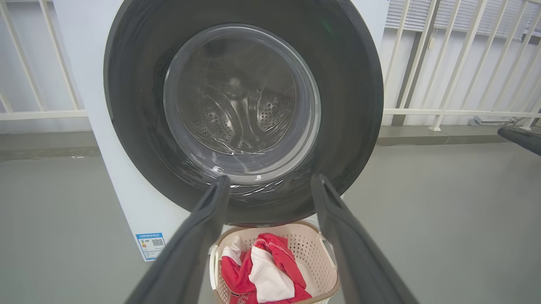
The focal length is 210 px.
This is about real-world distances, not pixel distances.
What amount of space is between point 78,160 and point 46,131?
1.364 feet

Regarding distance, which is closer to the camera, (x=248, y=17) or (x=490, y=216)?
(x=248, y=17)

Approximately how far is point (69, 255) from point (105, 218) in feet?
0.50

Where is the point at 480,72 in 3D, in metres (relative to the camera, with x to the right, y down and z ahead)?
(1.448, -0.618, 1.345)

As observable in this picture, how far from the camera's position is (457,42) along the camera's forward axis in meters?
1.26

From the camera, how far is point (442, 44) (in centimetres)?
125.8

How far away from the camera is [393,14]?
1.10 meters

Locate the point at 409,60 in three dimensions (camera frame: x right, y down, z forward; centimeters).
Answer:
(91.6, -67.5, 132.8)

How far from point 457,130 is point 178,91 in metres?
1.95

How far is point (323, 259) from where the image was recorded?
0.56 metres

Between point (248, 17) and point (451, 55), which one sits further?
point (451, 55)

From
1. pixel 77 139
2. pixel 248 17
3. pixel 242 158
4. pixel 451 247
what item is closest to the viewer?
pixel 248 17

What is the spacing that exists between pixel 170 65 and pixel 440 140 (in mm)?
1896

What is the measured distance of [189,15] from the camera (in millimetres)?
317

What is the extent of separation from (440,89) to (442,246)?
1186mm

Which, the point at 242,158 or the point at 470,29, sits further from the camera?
the point at 470,29

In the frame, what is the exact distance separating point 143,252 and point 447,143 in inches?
81.88

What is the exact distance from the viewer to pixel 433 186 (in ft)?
3.71

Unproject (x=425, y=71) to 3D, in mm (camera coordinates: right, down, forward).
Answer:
(1042, -611, 1352)

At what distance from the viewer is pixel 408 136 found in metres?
1.51

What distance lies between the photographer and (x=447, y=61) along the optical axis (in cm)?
131.6

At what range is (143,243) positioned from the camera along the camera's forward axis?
1.798 ft

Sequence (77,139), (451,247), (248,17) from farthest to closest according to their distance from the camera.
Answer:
1. (77,139)
2. (451,247)
3. (248,17)
